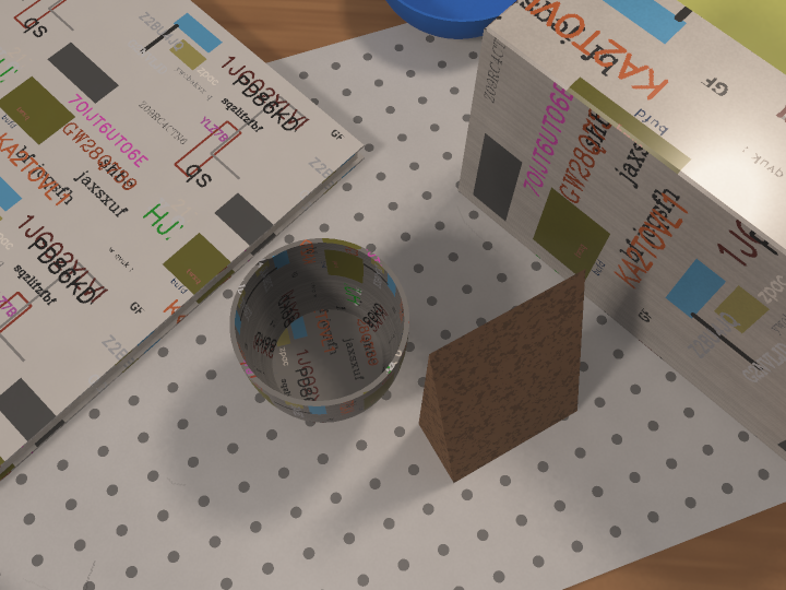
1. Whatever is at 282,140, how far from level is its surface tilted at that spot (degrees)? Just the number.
0
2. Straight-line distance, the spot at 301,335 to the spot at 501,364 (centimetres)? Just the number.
8
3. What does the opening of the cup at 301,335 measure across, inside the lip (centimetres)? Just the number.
5
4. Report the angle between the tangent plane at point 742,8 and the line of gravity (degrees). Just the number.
90
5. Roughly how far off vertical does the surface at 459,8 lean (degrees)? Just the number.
90
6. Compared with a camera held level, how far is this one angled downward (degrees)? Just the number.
67
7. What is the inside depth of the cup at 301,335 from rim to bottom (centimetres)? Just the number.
4
